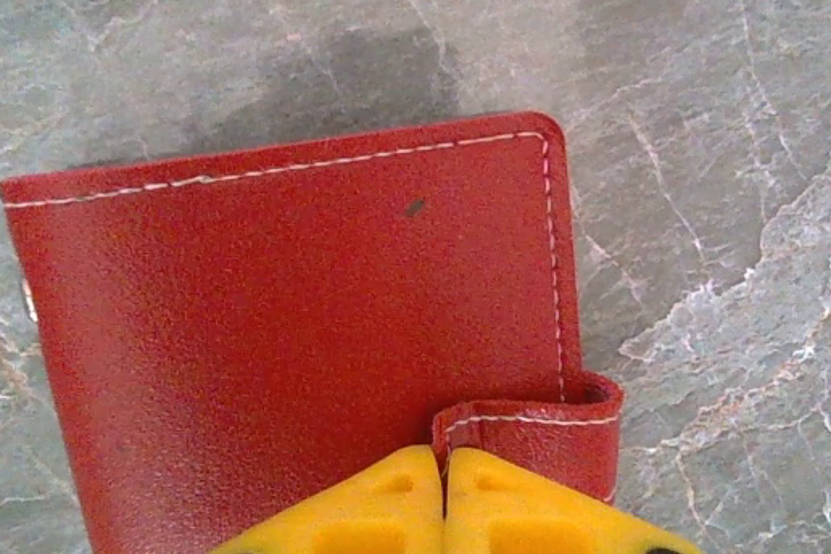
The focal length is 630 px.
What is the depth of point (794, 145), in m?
0.108
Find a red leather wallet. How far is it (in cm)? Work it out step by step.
Position in the image: (264, 319)
Opposite edges: (58, 410), (574, 277)
Size in pixels = √((574 − 58)² + (410 − 277)²) = 533 px
Actual size ≈ 8.2 cm
Distance = focal length × actual size / size in pixels = 630 × 8.2 / 533 = 9.7 cm
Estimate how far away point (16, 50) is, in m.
0.089
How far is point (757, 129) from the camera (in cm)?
10.6
